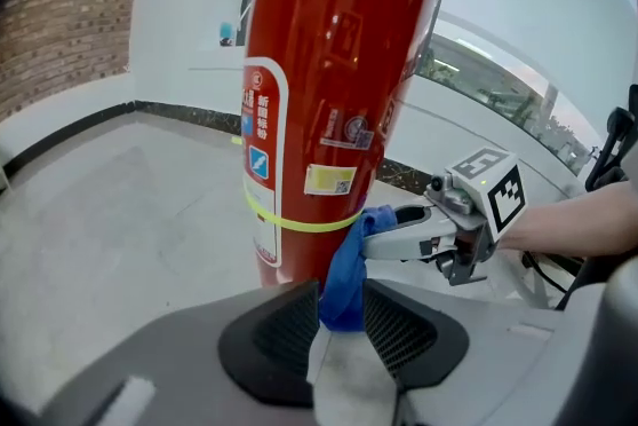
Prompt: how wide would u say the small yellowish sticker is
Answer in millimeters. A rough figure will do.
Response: 20 millimeters

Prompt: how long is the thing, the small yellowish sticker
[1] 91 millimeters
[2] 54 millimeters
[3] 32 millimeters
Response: 3

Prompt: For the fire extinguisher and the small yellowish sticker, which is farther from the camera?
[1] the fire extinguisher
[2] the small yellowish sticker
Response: 2

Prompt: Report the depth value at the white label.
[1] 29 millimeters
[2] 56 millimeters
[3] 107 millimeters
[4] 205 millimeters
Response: 3

